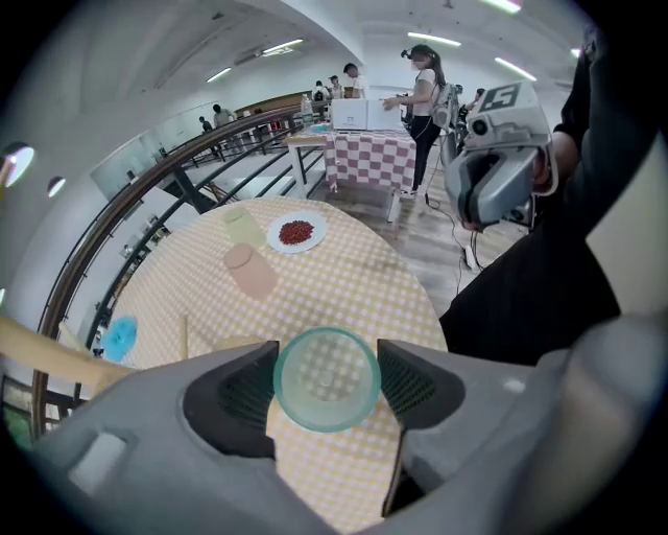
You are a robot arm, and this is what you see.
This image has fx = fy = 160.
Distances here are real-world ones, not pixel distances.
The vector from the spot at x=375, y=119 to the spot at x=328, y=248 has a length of 1300 millimeters.
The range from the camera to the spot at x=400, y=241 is 1373 millimeters.
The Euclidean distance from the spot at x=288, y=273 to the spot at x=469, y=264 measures 1527 millimeters.
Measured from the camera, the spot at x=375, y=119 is 954 millimeters away.
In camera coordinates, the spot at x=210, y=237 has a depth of 420 millimeters.
